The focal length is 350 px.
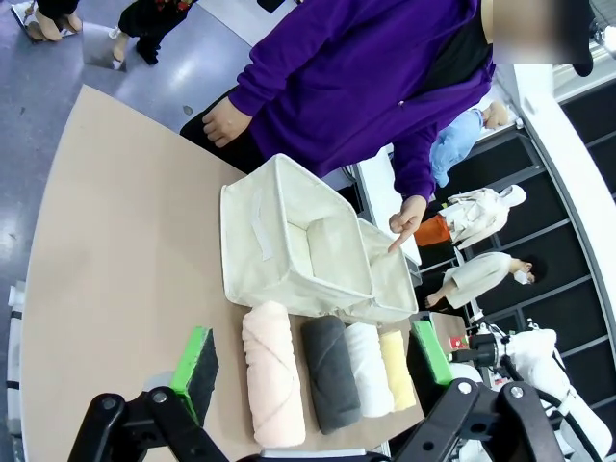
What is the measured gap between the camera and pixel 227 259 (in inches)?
21.45

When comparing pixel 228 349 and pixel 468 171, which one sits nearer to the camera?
pixel 228 349

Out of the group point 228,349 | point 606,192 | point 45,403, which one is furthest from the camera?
point 606,192

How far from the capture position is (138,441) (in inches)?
3.39

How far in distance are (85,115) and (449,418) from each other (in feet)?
1.742

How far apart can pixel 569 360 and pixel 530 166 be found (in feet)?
8.445

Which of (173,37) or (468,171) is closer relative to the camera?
(173,37)

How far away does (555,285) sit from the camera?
3503mm

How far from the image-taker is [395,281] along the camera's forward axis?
3.230 feet

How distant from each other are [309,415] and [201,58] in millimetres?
2363

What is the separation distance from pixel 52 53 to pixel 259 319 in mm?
1627

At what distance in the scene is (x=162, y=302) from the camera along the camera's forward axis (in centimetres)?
42.2

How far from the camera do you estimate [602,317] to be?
2.962m

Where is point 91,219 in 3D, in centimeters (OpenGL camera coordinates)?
(-26.6, 2.1, -37.4)

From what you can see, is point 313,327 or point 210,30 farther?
point 210,30

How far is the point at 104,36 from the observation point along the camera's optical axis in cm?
144.0

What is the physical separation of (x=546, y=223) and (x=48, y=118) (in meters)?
4.942

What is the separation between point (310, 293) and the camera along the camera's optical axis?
0.553 metres

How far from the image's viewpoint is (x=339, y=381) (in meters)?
0.581

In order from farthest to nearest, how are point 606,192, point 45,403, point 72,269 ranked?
1. point 606,192
2. point 72,269
3. point 45,403

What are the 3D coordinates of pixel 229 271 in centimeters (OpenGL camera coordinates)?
(-12.2, -5.5, -53.6)

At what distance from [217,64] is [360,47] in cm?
214.6

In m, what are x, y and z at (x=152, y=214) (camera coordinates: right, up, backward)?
(-0.221, 0.032, -0.463)
